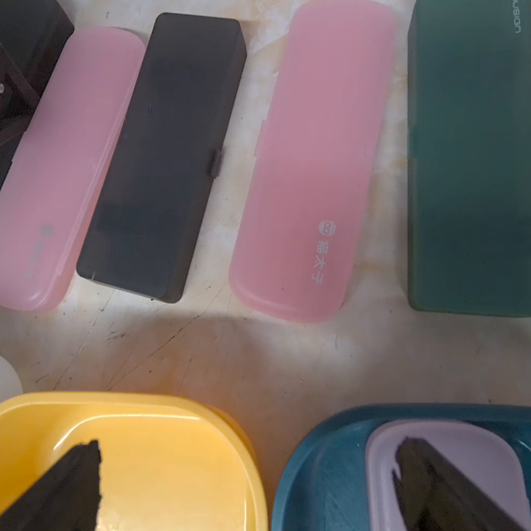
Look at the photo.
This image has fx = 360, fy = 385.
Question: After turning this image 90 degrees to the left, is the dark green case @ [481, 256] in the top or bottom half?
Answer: Top

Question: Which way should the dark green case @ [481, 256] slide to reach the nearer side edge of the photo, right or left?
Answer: Right

